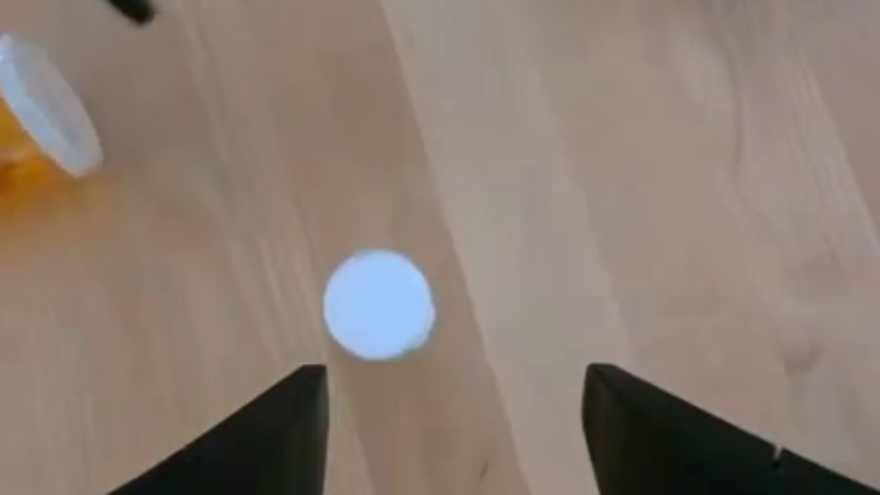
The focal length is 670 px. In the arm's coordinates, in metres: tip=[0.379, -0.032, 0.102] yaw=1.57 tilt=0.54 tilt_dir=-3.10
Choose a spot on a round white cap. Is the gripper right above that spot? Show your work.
Round white cap: pixel (379, 313)
Going straight down, the gripper lands at: (432, 392)
Error right in the picture ≈ -0.015 m
Error up in the picture ≈ 0.018 m
Picture right, in the arm's axes = (cos(yaw), sin(yaw)) = (cos(1.57), sin(1.57)) = (0.001, 1.000)
Picture up, in the arm's axes = (-sin(yaw), cos(yaw)) = (-1.000, 0.001)
Move = error right * picture right + error up * picture up = -0.015 * (0.001, 1.000) + 0.018 * (-1.000, 0.001) = (-0.018, -0.015) m
New position = tip + move = (0.379, -0.032) + (-0.018, -0.015) = (0.361, -0.047) m
Distance to move = sqrt((-0.018)^2 + (-0.015)^2) = 0.023 m
Lined up (within 0.02 m)? 0.023 >= 0.02, so no
